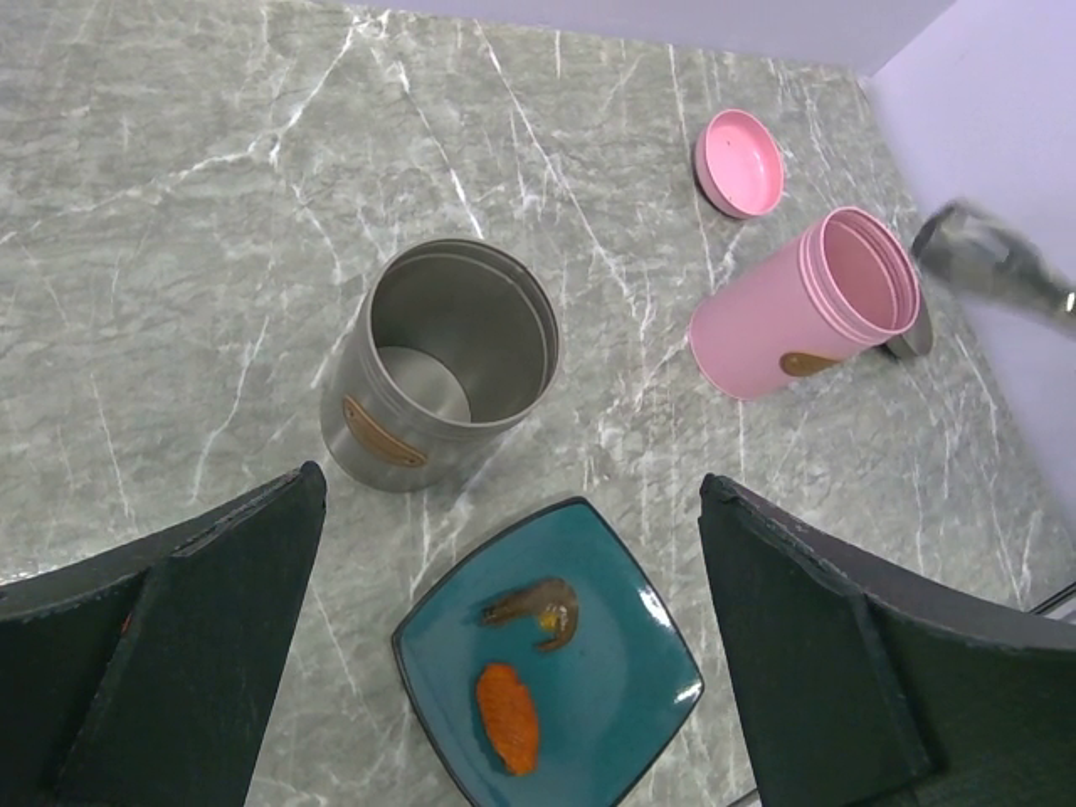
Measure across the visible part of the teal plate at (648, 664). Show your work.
Physical span ~ 18.8 cm
Edges: (434, 747), (661, 603)
Span in the image = sqrt((661 - 434)**2 + (747 - 603)**2) = 269 px
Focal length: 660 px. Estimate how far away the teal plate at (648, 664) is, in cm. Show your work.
Depth = focal length * physical span / span in the image = 660 * 18.8 / 269 = 46.1 cm
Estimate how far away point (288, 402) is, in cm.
43.6
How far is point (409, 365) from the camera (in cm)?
47.0
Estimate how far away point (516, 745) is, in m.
0.404
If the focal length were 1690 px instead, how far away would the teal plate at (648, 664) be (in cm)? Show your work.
Depth = focal length * physical span / span in the image = 1690 * 18.8 / 269 = 118.1 cm
